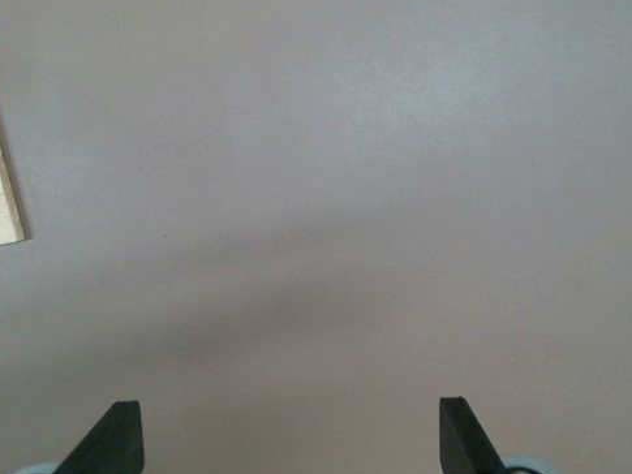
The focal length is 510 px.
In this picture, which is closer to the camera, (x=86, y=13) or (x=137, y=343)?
(x=86, y=13)

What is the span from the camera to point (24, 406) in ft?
2.310

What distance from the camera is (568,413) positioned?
64.8 centimetres

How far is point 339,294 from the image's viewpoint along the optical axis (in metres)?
0.644

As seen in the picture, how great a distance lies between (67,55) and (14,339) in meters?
0.382

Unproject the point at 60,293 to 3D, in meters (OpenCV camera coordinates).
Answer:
(-0.337, 0.075, 0.672)

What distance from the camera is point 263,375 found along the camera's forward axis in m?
0.670

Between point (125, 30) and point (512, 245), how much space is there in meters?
0.543

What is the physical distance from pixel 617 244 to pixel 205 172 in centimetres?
51.5

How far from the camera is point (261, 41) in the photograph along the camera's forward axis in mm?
599

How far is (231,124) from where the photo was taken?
2.028 ft

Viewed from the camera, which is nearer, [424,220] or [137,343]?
[424,220]

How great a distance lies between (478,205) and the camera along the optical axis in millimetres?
612

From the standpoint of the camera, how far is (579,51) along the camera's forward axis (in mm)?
573

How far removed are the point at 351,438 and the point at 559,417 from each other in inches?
10.71

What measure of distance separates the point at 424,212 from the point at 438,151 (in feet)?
0.251

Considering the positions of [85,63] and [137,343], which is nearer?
[85,63]

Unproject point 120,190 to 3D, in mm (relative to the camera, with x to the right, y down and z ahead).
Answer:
(-248, -59, 643)

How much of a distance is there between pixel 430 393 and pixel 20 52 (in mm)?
675

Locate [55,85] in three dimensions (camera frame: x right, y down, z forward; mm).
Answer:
(-325, -190, 626)

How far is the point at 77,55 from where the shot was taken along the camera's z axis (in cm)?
61.8
